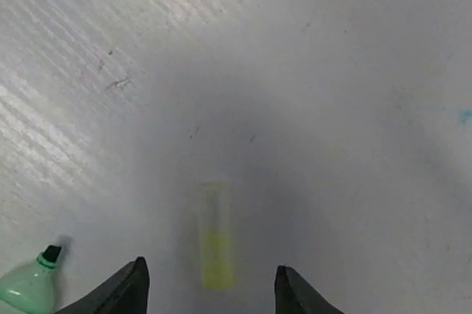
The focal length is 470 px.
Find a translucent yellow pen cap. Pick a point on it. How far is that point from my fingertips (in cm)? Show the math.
Where the fingertips would meet: pixel (212, 274), depth ≈ 14.9 cm
Translucent yellow pen cap: pixel (215, 218), depth ≈ 17.7 cm
Forward = object depth − fingertip depth = 17.7 − 14.9 = 2.8 cm
Right of the fingertips ≈ 0.0 cm
Down from the fingertips ≈ -1.8 cm
Total distance = √(forward² + right² + down²) = √(2.8² + 0.0² + (-1.8)²) = 3.3 cm
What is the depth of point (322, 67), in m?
0.164
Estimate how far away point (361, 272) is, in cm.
19.0
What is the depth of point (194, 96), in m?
0.162
